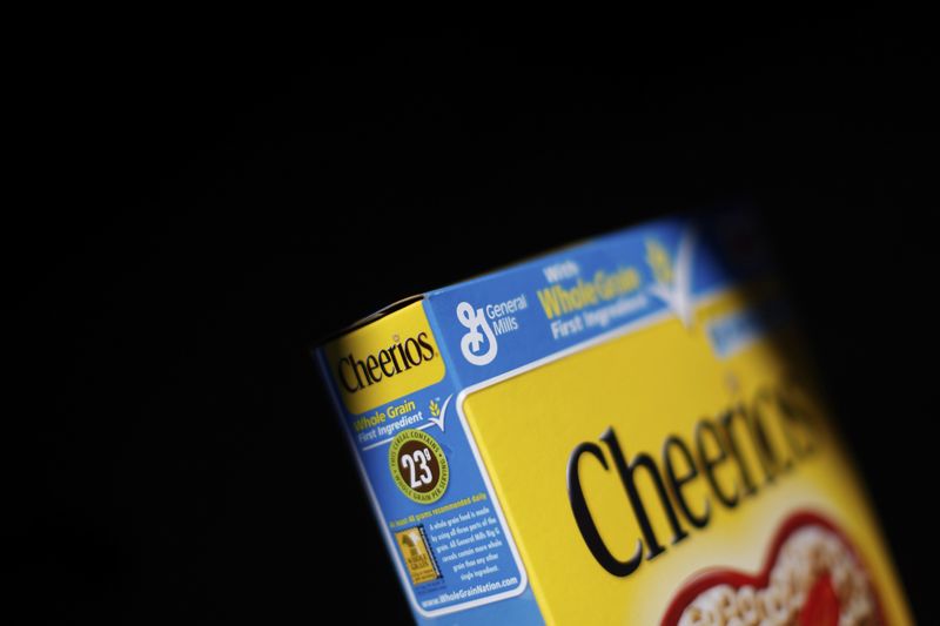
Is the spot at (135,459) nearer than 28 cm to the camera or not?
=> No
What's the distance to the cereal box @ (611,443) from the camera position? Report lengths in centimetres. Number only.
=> 52.0
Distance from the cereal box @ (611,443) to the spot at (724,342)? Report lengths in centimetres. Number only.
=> 9.9
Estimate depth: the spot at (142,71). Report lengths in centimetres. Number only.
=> 66.7
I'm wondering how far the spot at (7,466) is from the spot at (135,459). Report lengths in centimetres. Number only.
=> 5.6
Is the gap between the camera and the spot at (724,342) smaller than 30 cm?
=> No
